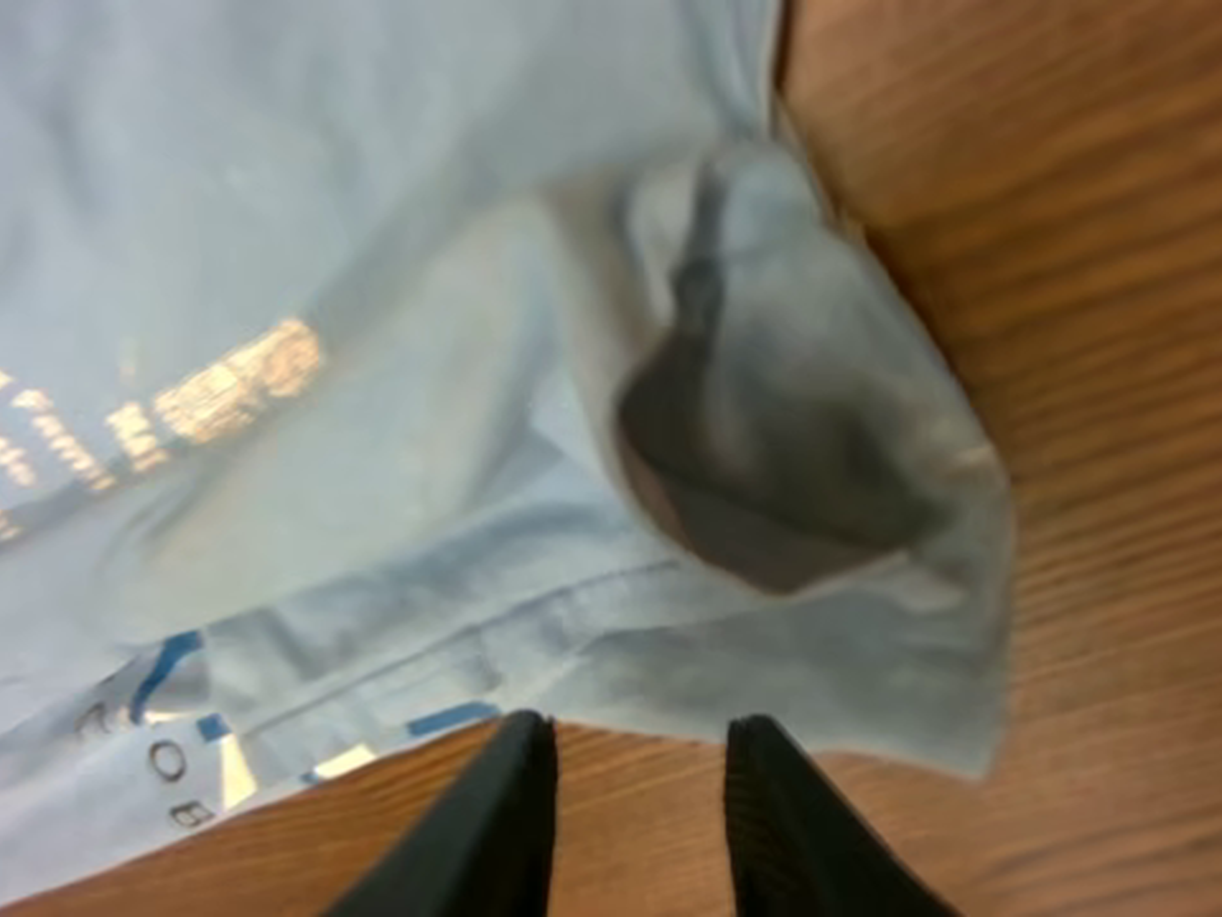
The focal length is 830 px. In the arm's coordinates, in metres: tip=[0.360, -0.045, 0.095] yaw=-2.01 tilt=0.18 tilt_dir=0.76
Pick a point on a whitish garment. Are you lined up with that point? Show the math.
Whitish garment: pixel (398, 408)
Going straight down, the gripper lands at: (708, 477)
Offset right in the picture ≈ -0.065 m
Offset up in the picture ≈ 0.014 m
Picture right, in the arm's axes = (cos(yaw), sin(yaw)) = (cos(-2.01), sin(-2.01)) = (-0.425, -0.905)
Picture up, in the arm's axes = (-sin(yaw), cos(yaw)) = (0.905, -0.425)
Move = offset right × picture right + offset up × picture up = -0.065 × (-0.425, -0.905) + 0.014 × (0.905, -0.425) = (0.040, 0.053) m
Target = tip + move = (0.360, -0.045) + (0.040, 0.053) = (0.400, 0.008) m
Distance to move = √(0.040² + 0.053²) = 0.066 m
Lined up (within 0.02 m)? 0.066 ≥ 0.02, so no
